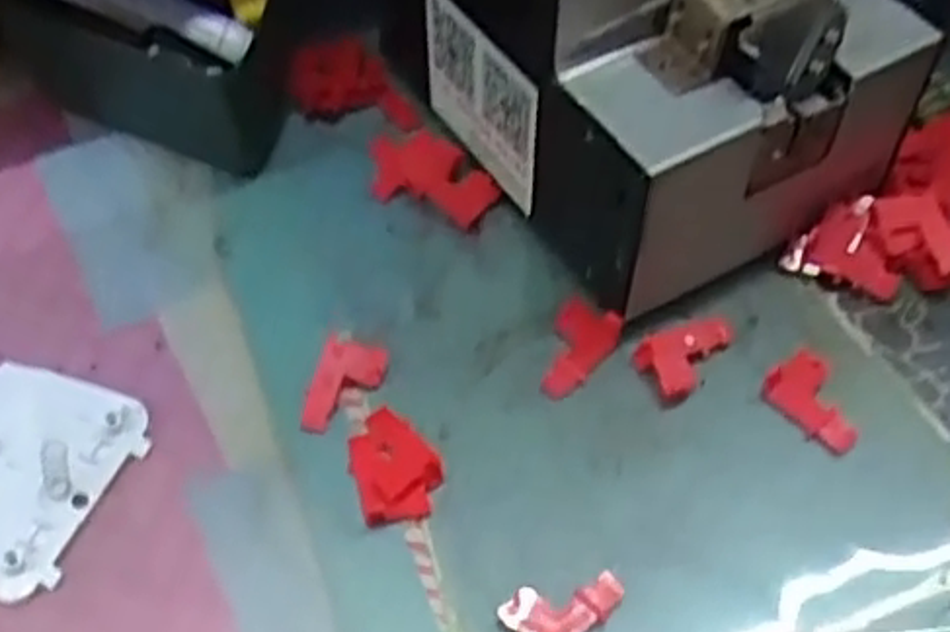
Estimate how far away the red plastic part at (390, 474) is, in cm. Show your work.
Edges: (386, 407), (386, 525)
True size: about 4.1 cm
Apparent size = 525 - 407 = 118 px
Focal length: about 1120 px
Distance = focal length * true size / apparent size = 1120 * 4.1 / 118 = 38.9 cm
